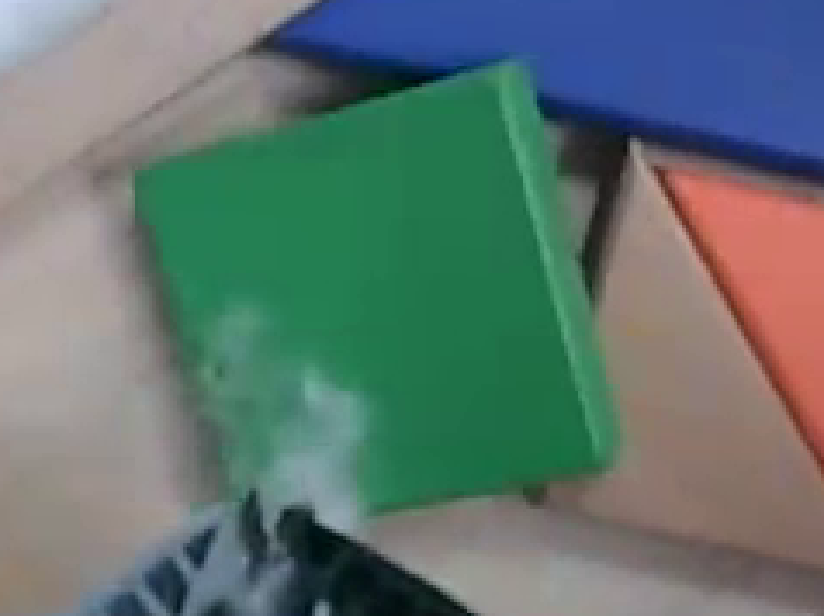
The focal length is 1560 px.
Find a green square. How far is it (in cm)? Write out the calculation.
Location: (382, 323)
Endpoints: (188, 360), (573, 260)
Apparent size = sqrt((573 - 188)^2 + (360 - 260)^2) = 398 px
Actual size ≈ 3.6 cm
Distance = focal length * actual size / apparent size = 1560 * 3.6 / 398 = 14.1 cm
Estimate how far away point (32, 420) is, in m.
0.15
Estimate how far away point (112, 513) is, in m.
0.15
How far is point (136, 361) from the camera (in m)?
0.15
